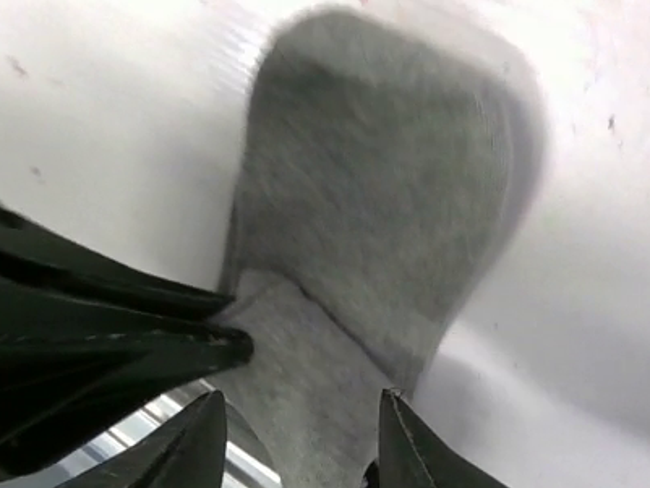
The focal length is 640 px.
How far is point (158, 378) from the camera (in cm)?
19.2
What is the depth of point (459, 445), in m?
0.212
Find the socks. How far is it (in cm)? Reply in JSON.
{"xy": [375, 221], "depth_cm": 19.4}
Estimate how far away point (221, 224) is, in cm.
22.6
